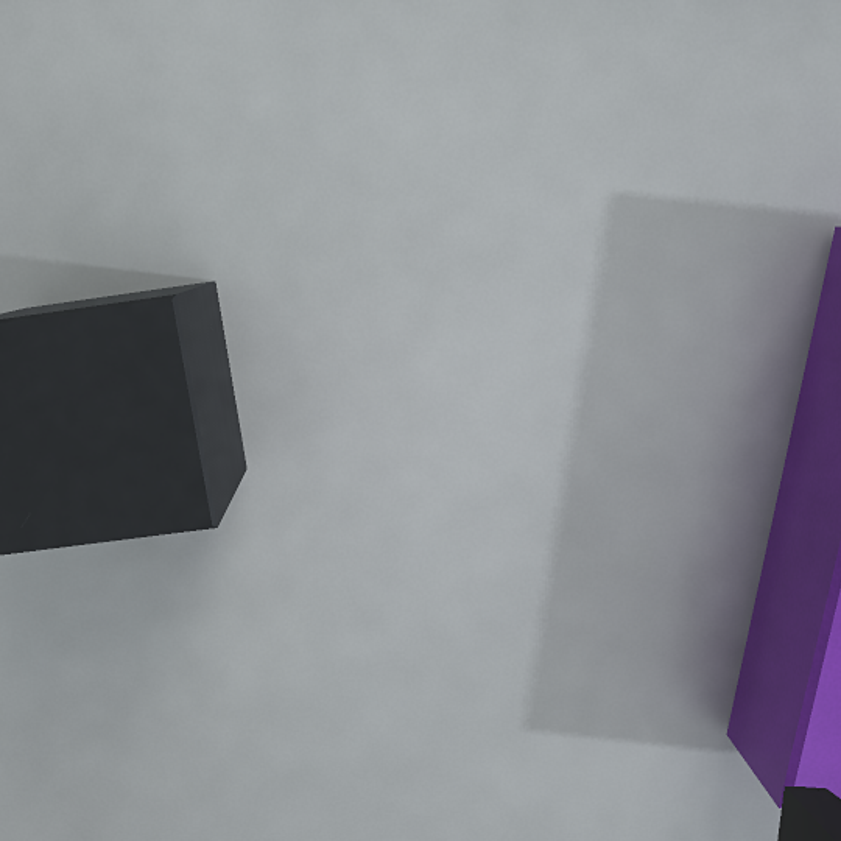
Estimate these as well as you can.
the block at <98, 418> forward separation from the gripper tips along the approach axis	3 inches.
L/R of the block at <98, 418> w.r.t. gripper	Left.
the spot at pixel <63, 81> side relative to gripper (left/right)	Left.
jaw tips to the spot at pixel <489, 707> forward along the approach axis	5 inches.
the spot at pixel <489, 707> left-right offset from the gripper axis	2 inches right.
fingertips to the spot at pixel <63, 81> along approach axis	5 inches.
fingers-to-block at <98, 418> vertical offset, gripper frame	1 inch up.
